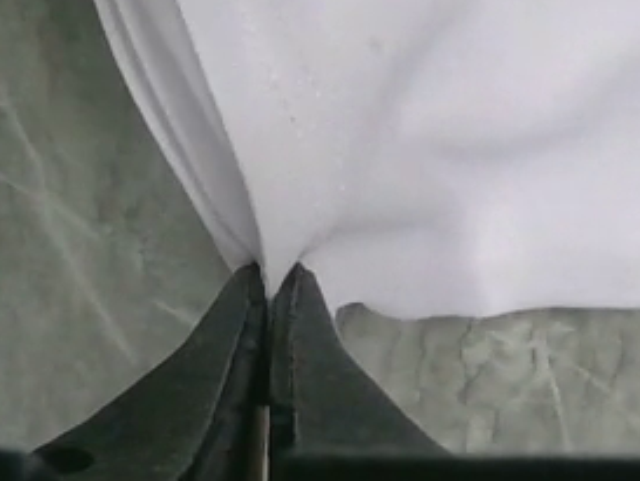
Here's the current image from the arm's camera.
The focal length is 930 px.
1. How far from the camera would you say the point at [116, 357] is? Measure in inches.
8.2 inches
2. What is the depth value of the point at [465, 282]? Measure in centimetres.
21.2 centimetres
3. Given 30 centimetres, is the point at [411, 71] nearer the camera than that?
yes
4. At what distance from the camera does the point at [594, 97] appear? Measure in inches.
8.0 inches
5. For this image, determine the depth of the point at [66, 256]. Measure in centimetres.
20.0 centimetres
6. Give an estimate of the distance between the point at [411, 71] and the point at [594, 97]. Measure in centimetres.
4.3 centimetres
